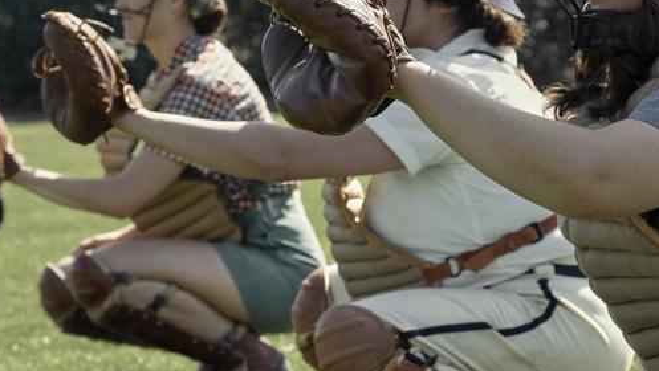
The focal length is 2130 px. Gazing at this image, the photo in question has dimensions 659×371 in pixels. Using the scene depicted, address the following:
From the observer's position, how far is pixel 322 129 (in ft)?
11.9

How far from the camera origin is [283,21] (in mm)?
4002

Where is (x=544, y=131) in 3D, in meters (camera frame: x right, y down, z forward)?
(0.34, -0.09, 3.41)

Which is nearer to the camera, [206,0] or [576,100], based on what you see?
[576,100]

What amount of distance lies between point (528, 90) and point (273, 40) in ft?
6.09

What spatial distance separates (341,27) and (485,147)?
0.99 feet

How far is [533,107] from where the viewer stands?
5804mm

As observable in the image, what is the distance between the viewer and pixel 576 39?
379cm

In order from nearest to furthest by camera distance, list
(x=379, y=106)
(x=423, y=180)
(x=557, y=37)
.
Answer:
(x=379, y=106), (x=423, y=180), (x=557, y=37)

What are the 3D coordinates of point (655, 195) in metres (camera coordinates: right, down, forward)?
(0.53, 0.02, 3.46)

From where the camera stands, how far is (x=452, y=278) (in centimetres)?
589

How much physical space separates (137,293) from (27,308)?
2.49 m

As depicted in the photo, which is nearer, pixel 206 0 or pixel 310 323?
pixel 310 323

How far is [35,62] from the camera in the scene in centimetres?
600

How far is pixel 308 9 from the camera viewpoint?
343cm

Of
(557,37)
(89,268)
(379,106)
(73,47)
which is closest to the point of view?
(379,106)

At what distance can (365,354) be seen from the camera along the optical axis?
5.60 m

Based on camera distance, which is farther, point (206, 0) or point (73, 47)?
point (206, 0)

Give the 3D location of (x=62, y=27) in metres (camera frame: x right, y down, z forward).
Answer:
(-0.63, -0.37, 4.99)

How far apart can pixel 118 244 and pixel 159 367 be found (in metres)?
0.78

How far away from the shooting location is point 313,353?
577cm

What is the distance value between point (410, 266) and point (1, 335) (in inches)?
146

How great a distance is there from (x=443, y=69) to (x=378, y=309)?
0.67 m
